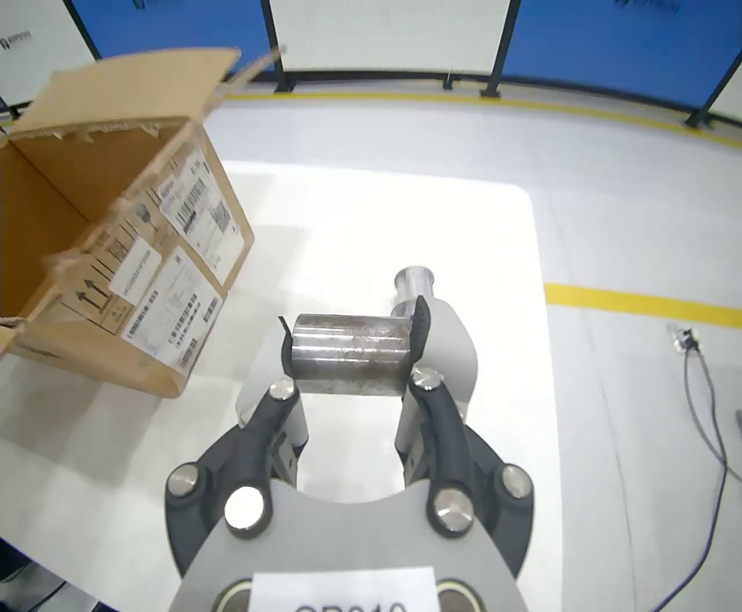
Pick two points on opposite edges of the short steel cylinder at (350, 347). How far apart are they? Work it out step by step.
Physical size ≈ 3.2 cm
Endpoints: (349, 394), (352, 316)
Size in the image = √((352 - 349)² + (394 - 316)²) = 78 px
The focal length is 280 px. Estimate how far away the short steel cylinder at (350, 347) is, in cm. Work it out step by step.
Distance from the camera = focal length × physical size / size in the image = 280 × 3.2 / 78 = 11.5 cm
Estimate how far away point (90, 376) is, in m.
0.293
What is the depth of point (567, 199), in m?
1.357
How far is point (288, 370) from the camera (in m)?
0.100
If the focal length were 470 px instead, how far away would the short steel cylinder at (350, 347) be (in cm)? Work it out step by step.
Distance from the camera = focal length × physical size / size in the image = 470 × 3.2 / 78 = 19.3 cm
